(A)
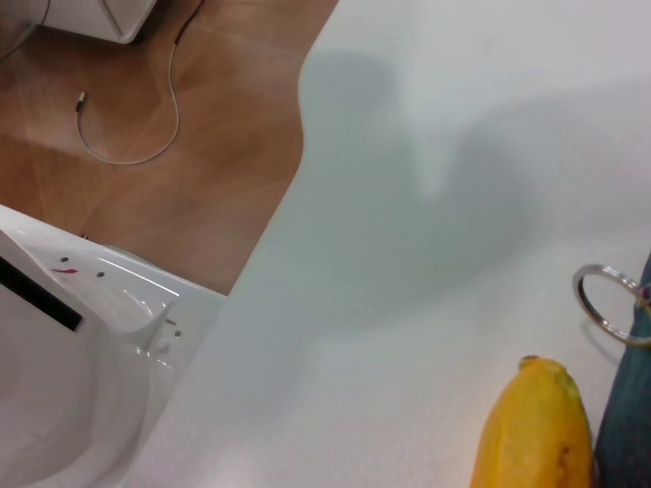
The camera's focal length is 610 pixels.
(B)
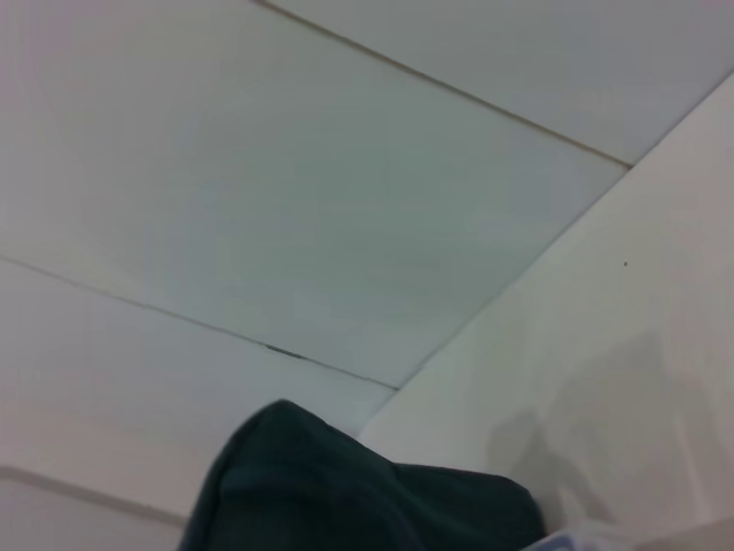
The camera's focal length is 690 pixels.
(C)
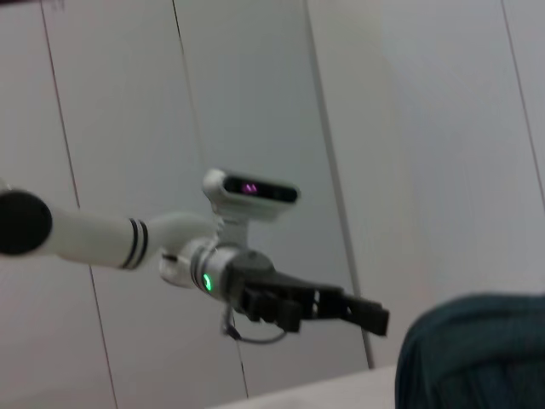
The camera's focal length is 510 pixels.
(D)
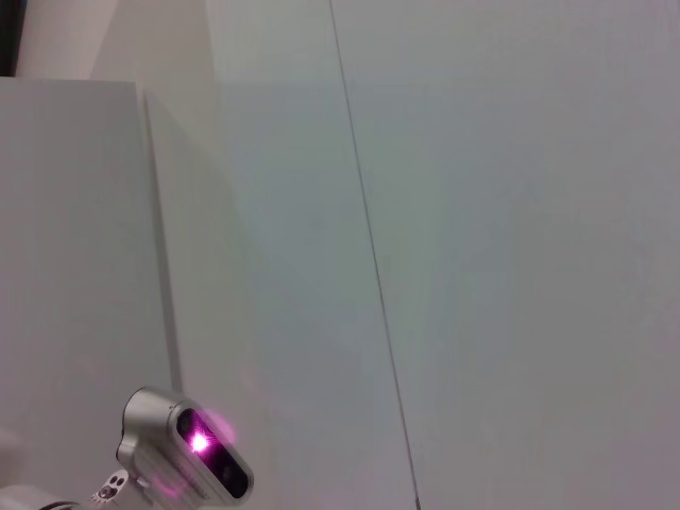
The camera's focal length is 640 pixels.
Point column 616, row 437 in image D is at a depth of 42.1cm.
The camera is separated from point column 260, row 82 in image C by 147.5cm.
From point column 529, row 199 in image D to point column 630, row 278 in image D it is 9.0cm.
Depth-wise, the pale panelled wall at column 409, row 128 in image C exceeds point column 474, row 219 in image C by 14.6cm.
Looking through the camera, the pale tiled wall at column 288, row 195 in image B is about 45.8cm away.
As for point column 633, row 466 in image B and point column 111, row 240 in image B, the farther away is point column 111, row 240 in image B.
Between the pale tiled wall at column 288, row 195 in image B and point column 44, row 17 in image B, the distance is 16.9cm.
